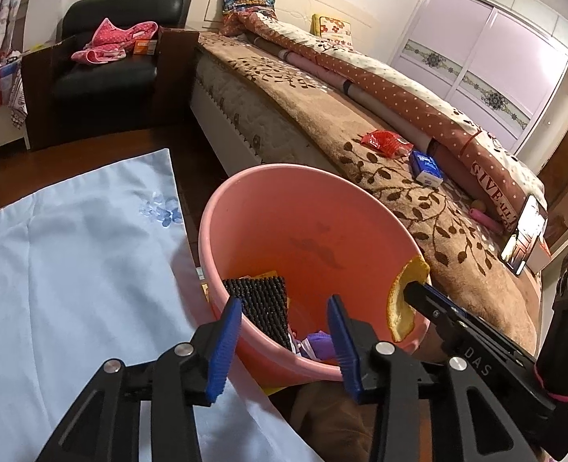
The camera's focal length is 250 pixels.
Input: Check whether the distance from the camera to the surface at (x=232, y=317) exceeds 7 cm. Answer yes or no.
Output: Yes.
Input: How far into the scene is the surface at (x=234, y=64), counting from the camera? Reply in plain English.
Output: The z-distance from the camera to the surface at (x=234, y=64) is 70.2 cm.
Input: How much distance separates the camera from the surface at (x=335, y=101)? Reply in plain English.
Output: The depth of the surface at (x=335, y=101) is 58.4 cm.
Input: Find the distance between the surface at (x=232, y=317) and the surface at (x=335, y=101). Reply in plain English.
Output: Between the surface at (x=232, y=317) and the surface at (x=335, y=101), the distance is 63.2 cm.
